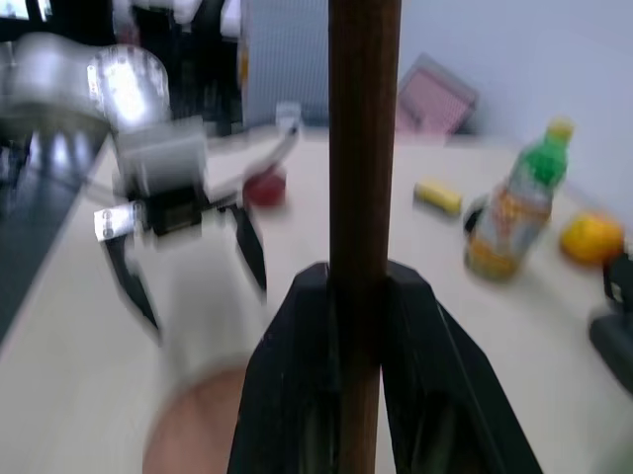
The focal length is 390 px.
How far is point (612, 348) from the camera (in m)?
0.385
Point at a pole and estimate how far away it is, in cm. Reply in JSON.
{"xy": [363, 25], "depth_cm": 6.5}
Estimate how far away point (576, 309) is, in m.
0.455
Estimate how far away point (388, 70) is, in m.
0.069
